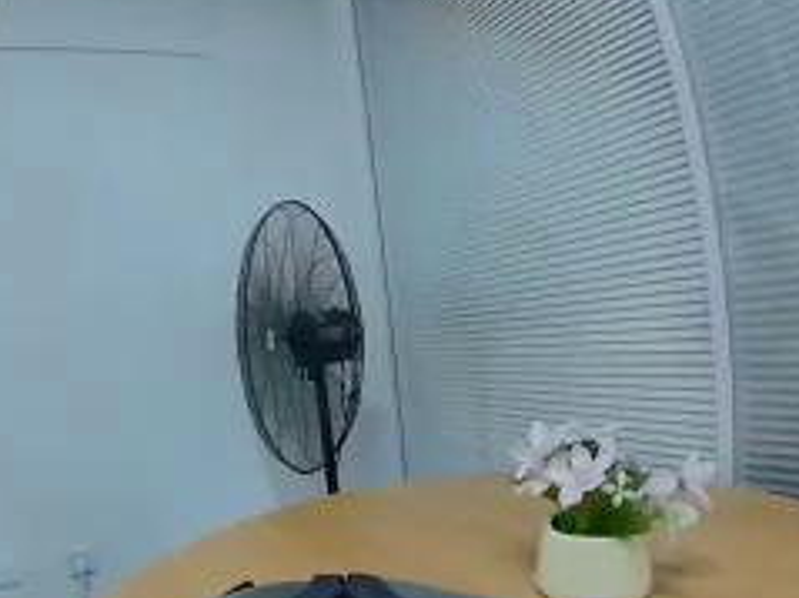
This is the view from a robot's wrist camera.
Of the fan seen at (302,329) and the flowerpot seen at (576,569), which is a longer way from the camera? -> The fan.
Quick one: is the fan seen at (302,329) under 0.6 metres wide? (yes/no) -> Yes.
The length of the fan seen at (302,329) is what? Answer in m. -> 0.806 metres.
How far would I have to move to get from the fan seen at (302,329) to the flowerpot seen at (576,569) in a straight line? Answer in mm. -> 1059 millimetres.
